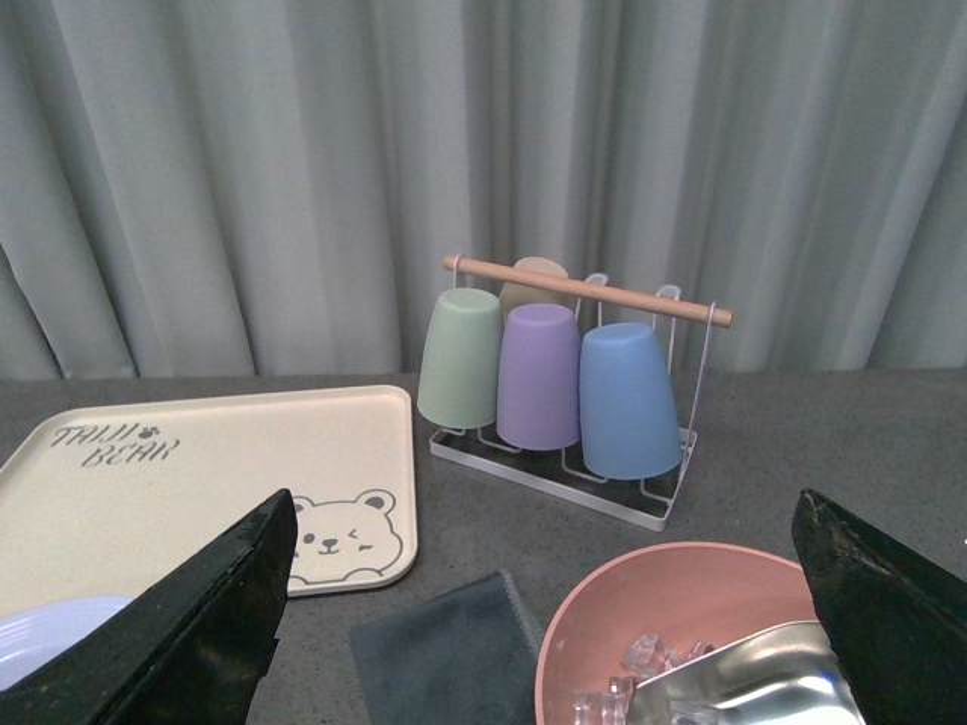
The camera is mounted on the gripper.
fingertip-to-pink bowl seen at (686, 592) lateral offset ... Right 11.1 cm
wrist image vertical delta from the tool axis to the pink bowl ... Down 22.2 cm
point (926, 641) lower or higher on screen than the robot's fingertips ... Lower
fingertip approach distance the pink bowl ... 16.5 cm
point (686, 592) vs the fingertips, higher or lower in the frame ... Lower
